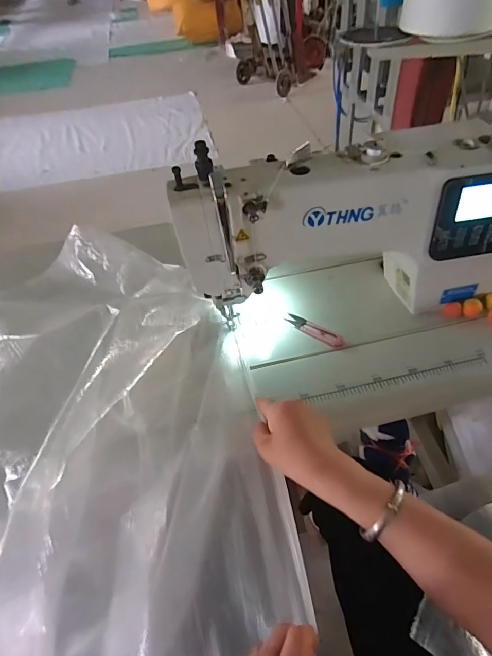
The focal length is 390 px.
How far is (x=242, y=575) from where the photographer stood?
0.36m

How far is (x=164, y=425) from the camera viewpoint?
49.0 centimetres

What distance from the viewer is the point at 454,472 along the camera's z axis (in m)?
1.00

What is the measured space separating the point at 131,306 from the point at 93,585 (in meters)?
0.39

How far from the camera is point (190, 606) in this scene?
35.7 centimetres

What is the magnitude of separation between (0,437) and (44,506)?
0.377ft

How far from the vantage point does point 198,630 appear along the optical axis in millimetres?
346

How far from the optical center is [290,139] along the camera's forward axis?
8.426ft

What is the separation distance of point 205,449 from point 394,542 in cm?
21.8

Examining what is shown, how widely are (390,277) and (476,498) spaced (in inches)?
17.24

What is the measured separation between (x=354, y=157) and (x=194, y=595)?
490 millimetres

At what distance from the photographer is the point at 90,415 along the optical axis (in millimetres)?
458

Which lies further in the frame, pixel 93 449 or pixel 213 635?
pixel 93 449

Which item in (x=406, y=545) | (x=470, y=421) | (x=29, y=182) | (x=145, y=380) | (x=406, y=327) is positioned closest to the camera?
(x=406, y=545)

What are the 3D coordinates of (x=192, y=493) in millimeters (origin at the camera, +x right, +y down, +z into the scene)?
(-55, 176, 414)

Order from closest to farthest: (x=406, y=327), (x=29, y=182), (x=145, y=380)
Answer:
(x=145, y=380), (x=406, y=327), (x=29, y=182)

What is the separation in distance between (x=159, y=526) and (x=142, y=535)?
22 millimetres

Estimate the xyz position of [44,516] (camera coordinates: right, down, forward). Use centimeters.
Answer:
(-19.6, 18.7, 39.4)

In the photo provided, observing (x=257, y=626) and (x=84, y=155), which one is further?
(x=84, y=155)

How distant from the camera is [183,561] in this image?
0.38 metres

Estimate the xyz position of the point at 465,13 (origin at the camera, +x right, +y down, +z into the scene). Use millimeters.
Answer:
(348, -493, 623)

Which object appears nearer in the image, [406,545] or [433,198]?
[406,545]

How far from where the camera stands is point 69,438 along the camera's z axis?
16.86 inches
